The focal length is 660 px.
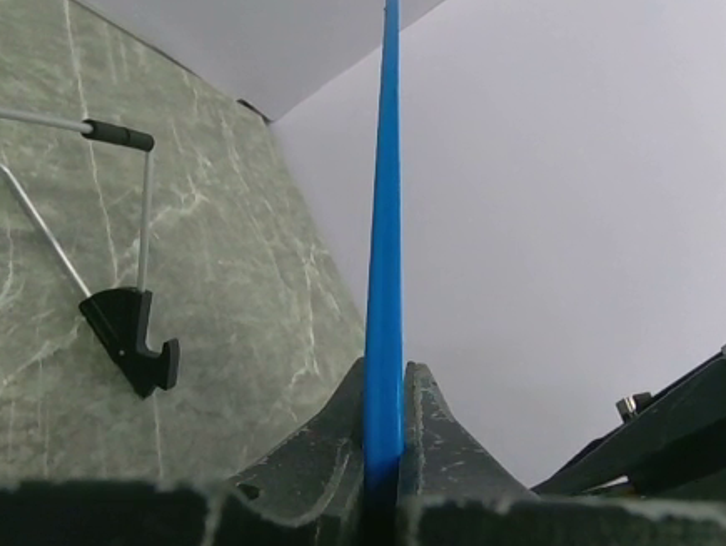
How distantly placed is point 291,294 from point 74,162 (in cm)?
25.8

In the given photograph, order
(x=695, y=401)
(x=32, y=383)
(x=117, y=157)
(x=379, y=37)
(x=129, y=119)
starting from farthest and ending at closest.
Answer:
(x=379, y=37), (x=129, y=119), (x=117, y=157), (x=32, y=383), (x=695, y=401)

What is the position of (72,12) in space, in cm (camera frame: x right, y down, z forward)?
(-26.1, -23.5, 62.3)

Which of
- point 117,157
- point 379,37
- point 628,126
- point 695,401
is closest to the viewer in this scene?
point 695,401

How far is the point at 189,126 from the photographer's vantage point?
70.2cm

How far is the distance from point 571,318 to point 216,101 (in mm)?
498

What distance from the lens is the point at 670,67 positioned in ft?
2.476

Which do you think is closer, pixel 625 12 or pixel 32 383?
pixel 32 383

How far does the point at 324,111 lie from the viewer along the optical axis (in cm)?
93.1

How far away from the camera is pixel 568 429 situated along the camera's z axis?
2.471 ft

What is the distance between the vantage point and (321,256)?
2.707ft

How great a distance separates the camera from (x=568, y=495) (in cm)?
26.2

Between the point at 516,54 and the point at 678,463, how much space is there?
686 millimetres

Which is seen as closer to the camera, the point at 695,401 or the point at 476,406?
the point at 695,401

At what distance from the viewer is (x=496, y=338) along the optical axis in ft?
2.622

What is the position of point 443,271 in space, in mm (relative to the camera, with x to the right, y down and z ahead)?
(104, -2, 835)

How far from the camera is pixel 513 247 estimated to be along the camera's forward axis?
2.638 feet

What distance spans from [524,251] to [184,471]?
1.694 ft

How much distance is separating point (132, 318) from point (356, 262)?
0.488 metres

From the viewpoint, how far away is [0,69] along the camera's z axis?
1.595ft

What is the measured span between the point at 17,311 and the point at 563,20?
0.707 meters

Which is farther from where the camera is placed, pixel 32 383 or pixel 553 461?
pixel 553 461

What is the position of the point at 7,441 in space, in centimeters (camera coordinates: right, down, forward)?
(-17.1, 8.2, 32.8)
